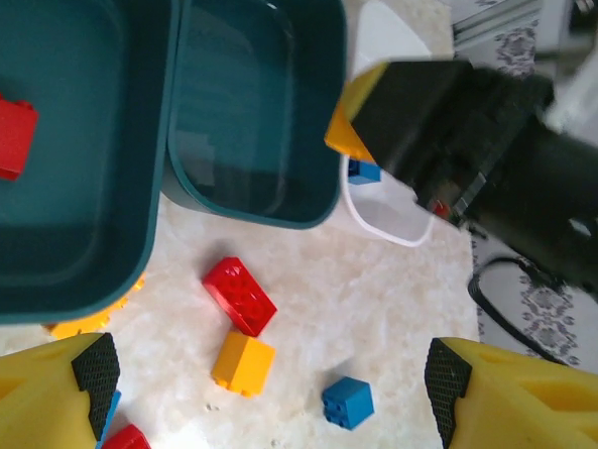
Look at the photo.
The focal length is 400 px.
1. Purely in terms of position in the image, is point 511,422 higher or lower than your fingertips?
In the image, point 511,422 appears lower than the fingertips.
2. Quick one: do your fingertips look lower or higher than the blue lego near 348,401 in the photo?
In the photo, the fingertips appear higher than the blue lego near 348,401.
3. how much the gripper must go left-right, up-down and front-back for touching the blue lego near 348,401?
Travel 0.075 m to the right, 0.261 m down and 0.193 m forward.
